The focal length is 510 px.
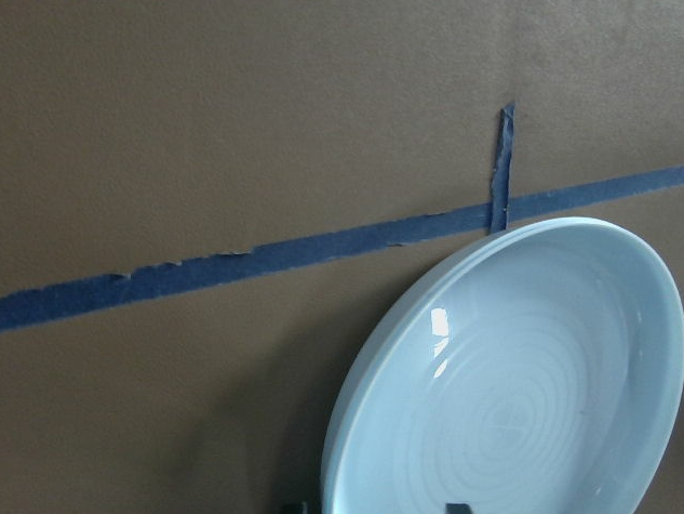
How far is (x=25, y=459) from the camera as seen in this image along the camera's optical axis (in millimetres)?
137

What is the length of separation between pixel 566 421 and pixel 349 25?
199 mm

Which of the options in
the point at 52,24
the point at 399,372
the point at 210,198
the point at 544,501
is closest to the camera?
the point at 52,24

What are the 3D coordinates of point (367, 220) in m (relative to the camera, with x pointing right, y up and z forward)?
(0.009, 0.012, 0.170)

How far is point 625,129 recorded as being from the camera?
22.0 centimetres

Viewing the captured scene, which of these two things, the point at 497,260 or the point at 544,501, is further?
the point at 544,501

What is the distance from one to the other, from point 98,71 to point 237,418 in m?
0.11

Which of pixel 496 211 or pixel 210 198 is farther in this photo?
pixel 496 211

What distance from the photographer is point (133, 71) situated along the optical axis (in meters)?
0.13

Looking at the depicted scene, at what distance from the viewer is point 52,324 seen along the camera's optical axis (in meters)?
0.13

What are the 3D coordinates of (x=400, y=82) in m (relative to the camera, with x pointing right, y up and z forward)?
(0.019, 0.055, 0.163)

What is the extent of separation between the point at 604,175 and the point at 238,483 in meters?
0.19

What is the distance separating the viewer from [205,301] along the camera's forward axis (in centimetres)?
15.0

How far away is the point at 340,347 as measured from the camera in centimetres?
17.7

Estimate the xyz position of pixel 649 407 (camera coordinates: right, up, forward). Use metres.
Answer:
(0.157, -0.077, 0.257)

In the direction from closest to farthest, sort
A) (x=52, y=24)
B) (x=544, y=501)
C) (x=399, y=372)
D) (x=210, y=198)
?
1. (x=52, y=24)
2. (x=210, y=198)
3. (x=399, y=372)
4. (x=544, y=501)

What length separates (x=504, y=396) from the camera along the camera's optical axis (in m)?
0.21

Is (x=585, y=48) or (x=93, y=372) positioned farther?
(x=585, y=48)

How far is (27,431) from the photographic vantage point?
136mm

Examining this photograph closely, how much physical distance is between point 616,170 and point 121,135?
0.656ft

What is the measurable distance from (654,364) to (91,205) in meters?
0.26

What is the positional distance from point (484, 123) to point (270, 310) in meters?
0.10

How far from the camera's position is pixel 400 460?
0.20 m
